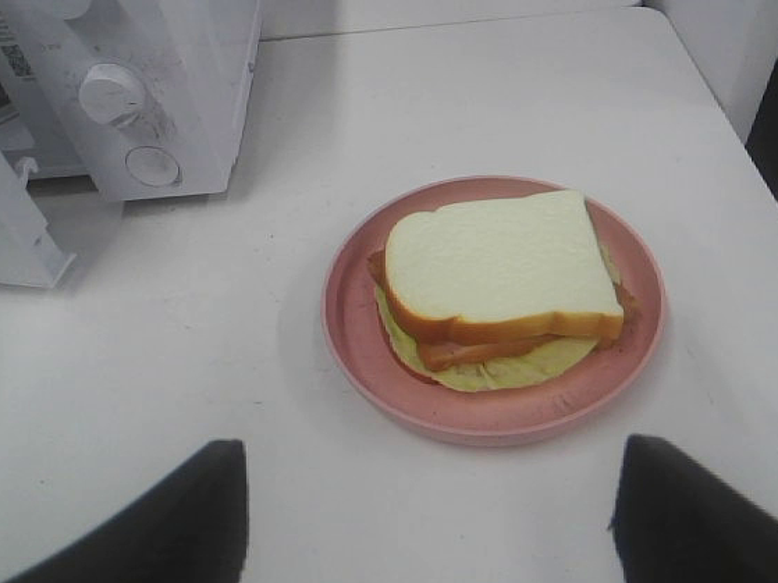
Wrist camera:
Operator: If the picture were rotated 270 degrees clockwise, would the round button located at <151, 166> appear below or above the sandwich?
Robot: Below.
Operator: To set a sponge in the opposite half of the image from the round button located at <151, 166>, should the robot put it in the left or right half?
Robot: Right.
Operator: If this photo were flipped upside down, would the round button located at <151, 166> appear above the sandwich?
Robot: No.
